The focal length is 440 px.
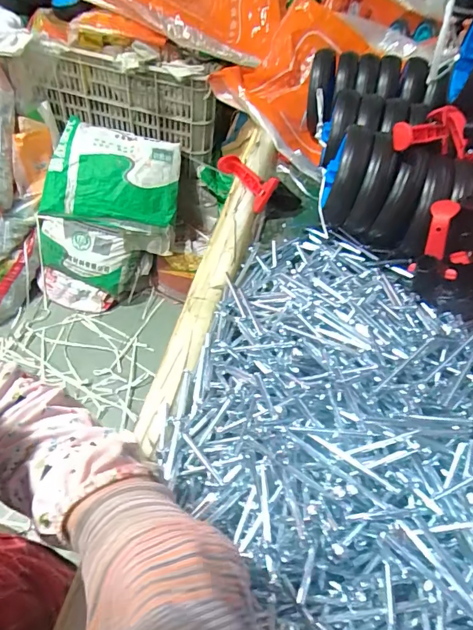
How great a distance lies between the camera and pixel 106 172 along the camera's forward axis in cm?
117.8

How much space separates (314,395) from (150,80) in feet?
3.401

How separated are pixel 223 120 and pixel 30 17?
0.619 meters

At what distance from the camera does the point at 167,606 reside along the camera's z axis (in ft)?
0.585

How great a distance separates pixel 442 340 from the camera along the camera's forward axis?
0.438 meters

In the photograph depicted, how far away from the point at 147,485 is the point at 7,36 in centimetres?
127.7

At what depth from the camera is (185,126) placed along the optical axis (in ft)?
3.984

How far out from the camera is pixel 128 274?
1.314 meters

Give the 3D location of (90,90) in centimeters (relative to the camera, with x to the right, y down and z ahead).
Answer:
(-41.1, -63.2, 123.1)

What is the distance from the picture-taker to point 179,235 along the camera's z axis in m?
1.355

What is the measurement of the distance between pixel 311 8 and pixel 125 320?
0.948 m

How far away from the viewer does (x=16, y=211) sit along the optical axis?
50.82 inches

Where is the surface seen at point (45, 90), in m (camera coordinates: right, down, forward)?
(-0.535, -0.631, 1.227)

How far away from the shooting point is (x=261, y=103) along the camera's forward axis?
0.823 metres

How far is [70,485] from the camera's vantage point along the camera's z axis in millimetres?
265

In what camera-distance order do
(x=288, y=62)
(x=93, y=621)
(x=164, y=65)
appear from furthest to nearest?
(x=164, y=65) > (x=288, y=62) > (x=93, y=621)

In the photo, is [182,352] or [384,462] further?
[182,352]

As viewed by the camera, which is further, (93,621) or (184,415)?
(184,415)

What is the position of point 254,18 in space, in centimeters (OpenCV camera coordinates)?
(4.7, -76.0, 111.9)

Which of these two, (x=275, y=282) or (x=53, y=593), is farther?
(x=275, y=282)

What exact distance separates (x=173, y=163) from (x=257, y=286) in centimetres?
77.4

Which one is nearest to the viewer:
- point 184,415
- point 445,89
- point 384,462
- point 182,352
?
point 384,462

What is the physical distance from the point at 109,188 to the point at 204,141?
30.8 centimetres
